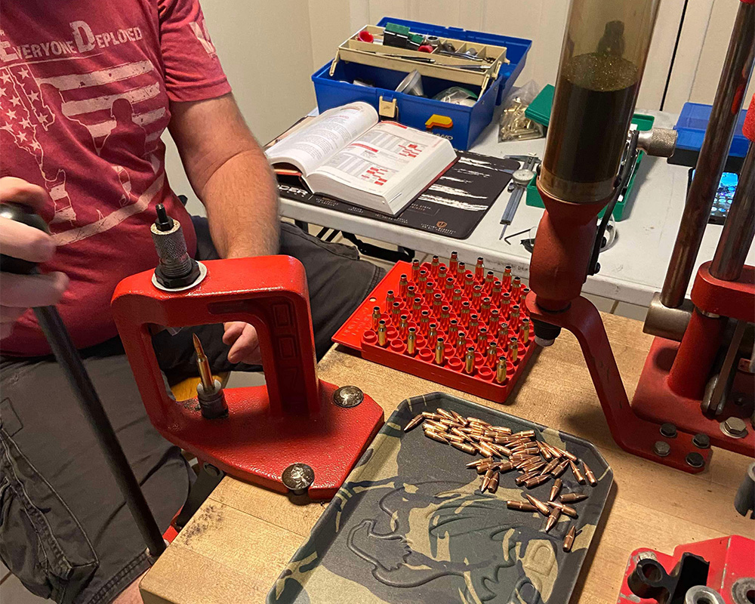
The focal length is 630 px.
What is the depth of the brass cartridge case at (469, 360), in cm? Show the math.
Opposite edges: (470, 346), (469, 374)
Real size ≈ 3.5 cm
Apparent size = √((470 - 469)² + (374 - 346)²) = 28 px
Distance from the camera = focal length × real size / apparent size = 630 × 3.5 / 28 = 78.8 cm
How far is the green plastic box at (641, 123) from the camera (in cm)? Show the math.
Opposite edges: (531, 120), (643, 154)
Real size ≈ 25.1 cm
Apparent size = √((643 - 531)² + (154 - 120)²) = 117 px
Distance from the camera = focal length × real size / apparent size = 630 × 25.1 / 117 = 135.2 cm
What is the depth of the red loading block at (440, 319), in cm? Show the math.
Opposite edges: (371, 291), (536, 347)
Real size ≈ 23.2 cm
Apparent size = √((536 - 371)² + (347 - 291)²) = 174 px
Distance from the camera = focal length × real size / apparent size = 630 × 23.2 / 174 = 84.0 cm
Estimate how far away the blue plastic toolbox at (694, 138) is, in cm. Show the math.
Opposite edges: (677, 132), (748, 141)
Real size ≈ 12.6 cm
Apparent size = √((748 - 677)² + (141 - 132)²) = 72 px
Distance from the camera = focal length × real size / apparent size = 630 × 12.6 / 72 = 110.2 cm
